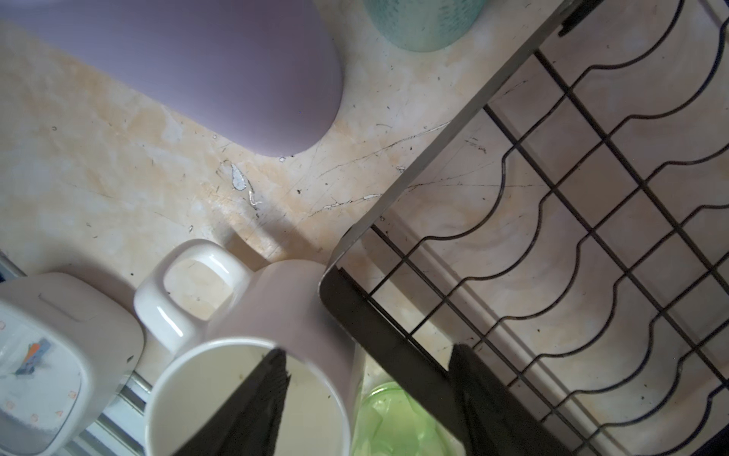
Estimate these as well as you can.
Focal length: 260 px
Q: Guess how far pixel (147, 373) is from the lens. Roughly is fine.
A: 19cm.
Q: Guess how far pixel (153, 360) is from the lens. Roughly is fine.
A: 19cm.
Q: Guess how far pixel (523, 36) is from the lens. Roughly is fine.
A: 16cm.
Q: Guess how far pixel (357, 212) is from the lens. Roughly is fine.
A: 18cm.
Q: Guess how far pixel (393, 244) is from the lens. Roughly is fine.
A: 18cm.
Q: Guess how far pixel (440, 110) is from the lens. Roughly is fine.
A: 17cm.
